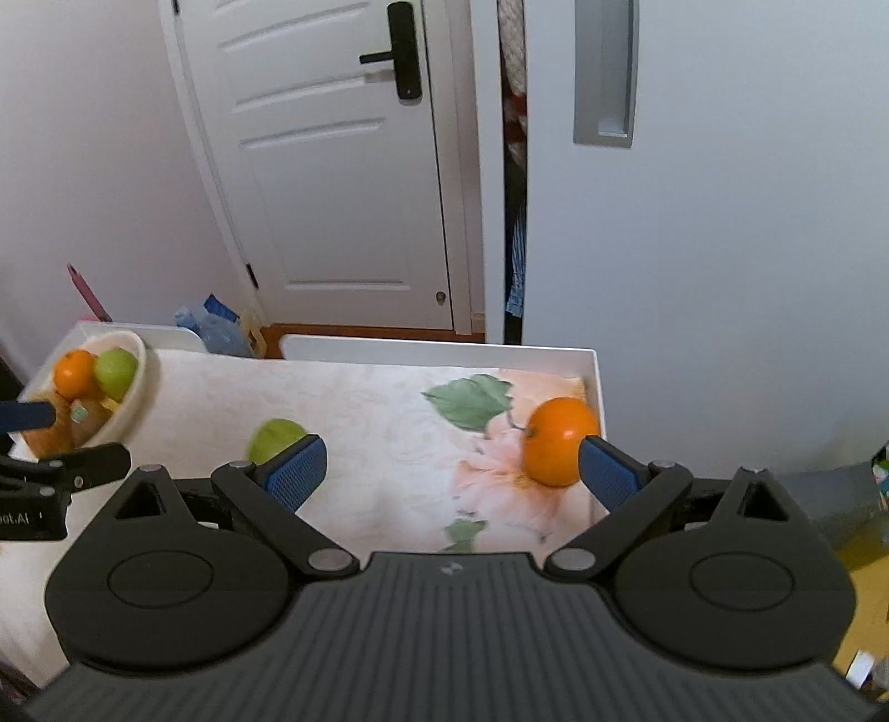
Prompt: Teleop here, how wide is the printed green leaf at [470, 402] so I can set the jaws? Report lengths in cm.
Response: 5.5

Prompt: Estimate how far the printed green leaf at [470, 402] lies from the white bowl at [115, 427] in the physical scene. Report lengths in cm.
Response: 33.5

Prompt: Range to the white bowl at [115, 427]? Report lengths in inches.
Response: 11.5

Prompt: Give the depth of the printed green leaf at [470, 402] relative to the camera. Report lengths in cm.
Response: 32.3

